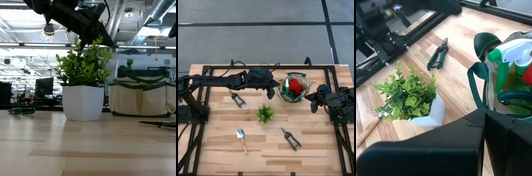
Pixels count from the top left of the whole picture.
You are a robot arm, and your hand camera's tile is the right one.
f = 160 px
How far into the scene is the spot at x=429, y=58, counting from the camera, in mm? 592 mm
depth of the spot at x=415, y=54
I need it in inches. 25.5 in
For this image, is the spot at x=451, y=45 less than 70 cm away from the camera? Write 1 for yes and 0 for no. 1
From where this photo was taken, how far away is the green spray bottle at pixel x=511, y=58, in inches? 8.4 in
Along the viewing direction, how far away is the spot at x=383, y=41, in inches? 26.4 in
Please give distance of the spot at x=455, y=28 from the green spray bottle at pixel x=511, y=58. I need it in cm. 46.6 cm
